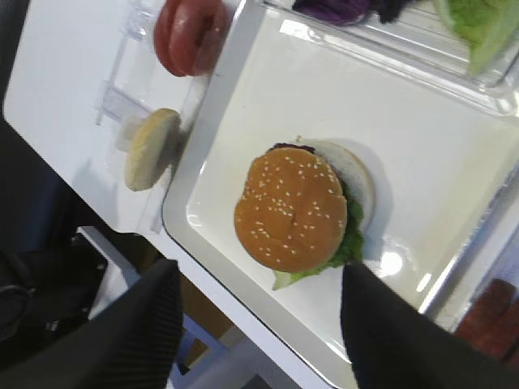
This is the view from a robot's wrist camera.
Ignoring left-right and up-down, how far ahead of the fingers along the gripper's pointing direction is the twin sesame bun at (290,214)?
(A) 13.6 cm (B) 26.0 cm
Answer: A
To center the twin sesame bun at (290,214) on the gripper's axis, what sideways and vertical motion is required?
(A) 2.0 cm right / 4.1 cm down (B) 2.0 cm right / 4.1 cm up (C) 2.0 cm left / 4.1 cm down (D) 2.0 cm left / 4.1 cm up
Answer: A
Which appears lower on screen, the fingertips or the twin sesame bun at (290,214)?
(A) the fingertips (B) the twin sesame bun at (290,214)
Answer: A
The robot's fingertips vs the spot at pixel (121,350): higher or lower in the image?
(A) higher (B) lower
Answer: A
